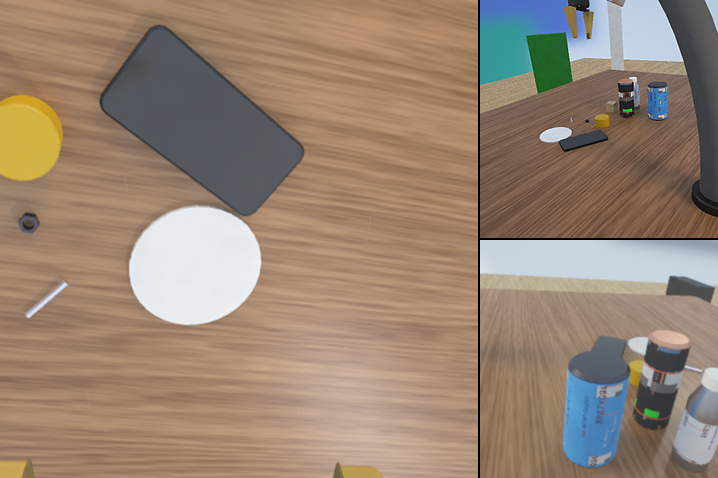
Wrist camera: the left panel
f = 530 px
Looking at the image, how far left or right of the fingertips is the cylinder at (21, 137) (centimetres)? 10.4 cm left
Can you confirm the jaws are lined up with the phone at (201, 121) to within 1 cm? No
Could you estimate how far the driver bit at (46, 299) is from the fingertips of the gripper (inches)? Around 12.7 in
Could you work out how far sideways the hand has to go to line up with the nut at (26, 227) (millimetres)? 117 mm left
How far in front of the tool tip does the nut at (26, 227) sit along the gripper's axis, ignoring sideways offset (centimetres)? Around 26.7 cm
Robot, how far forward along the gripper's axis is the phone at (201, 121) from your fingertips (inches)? Around 11.3 in
